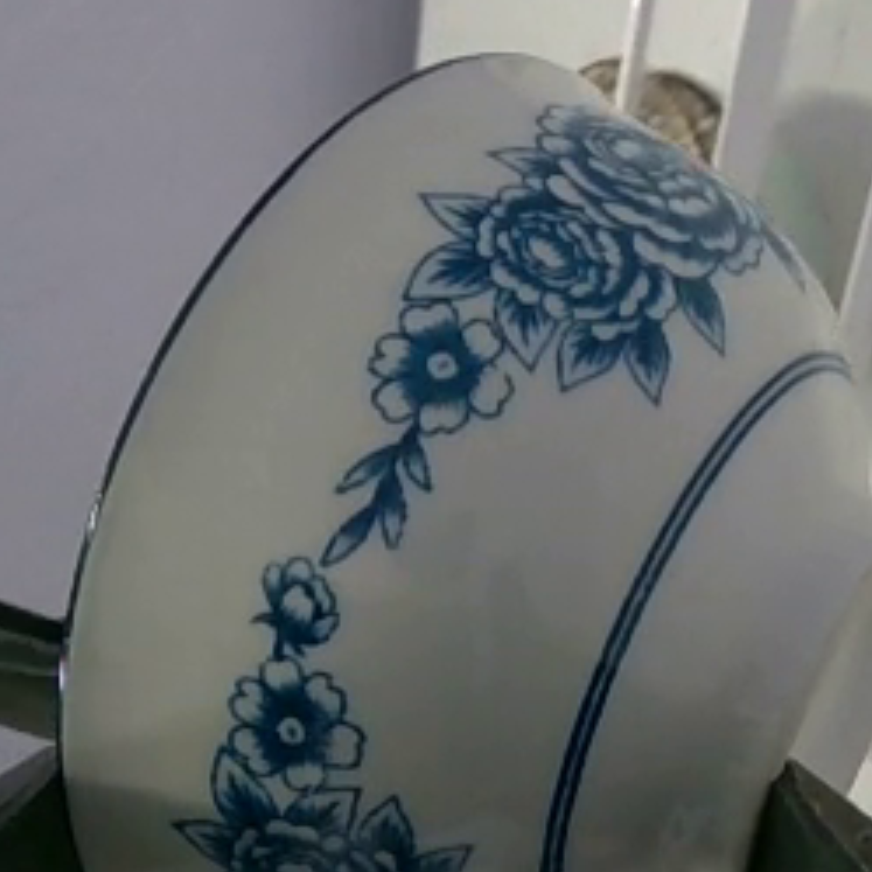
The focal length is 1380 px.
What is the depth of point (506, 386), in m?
0.116
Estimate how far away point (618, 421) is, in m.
0.118
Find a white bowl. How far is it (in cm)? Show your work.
Pixel: (488, 558)
Endpoints: (155, 369), (761, 793)
Apparent size = sqrt((761 - 155)**2 + (793 - 369)**2) = 740 px
True size ~ 6.7 cm
Distance from the camera = focal length * true size / apparent size = 1380 * 6.7 / 740 = 12.5 cm
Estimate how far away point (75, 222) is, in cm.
69.8
